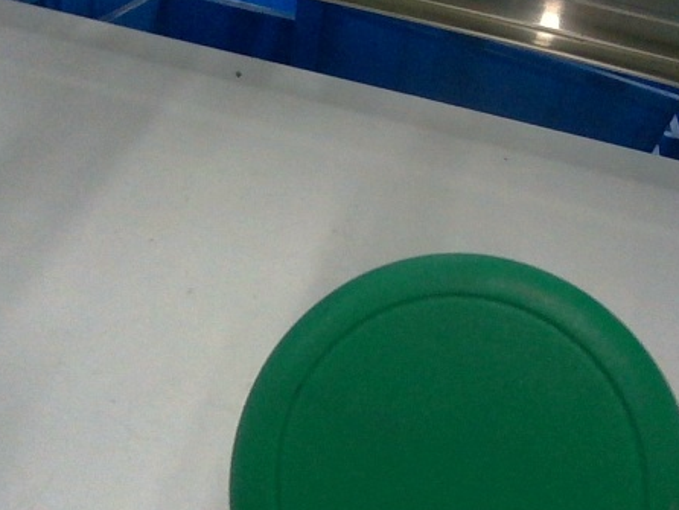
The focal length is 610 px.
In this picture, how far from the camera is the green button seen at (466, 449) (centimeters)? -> 6.3
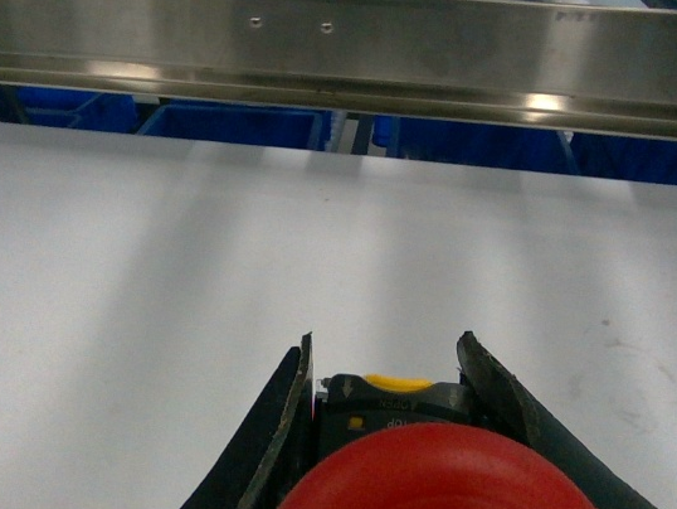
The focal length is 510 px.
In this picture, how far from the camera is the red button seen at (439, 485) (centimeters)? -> 5.8
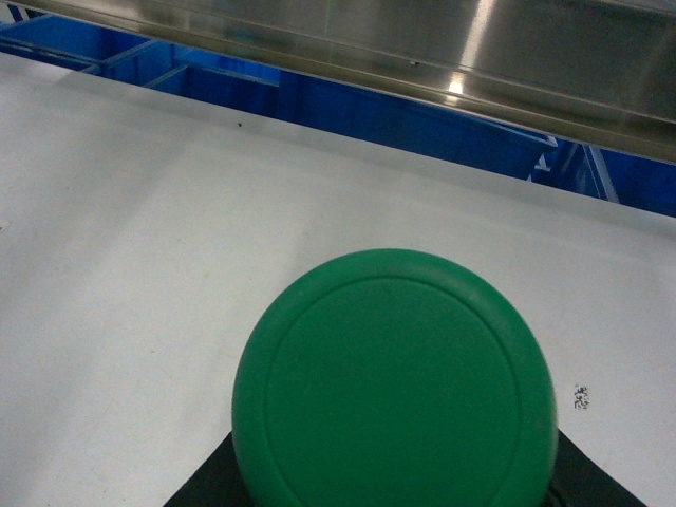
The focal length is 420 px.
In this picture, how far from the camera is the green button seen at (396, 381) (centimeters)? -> 6.3
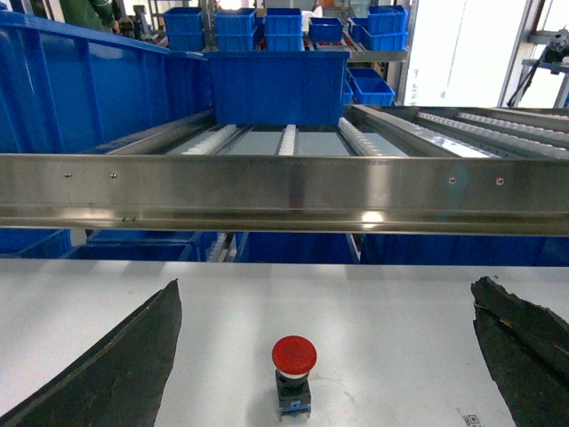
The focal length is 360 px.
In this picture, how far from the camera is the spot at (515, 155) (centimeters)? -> 72.2
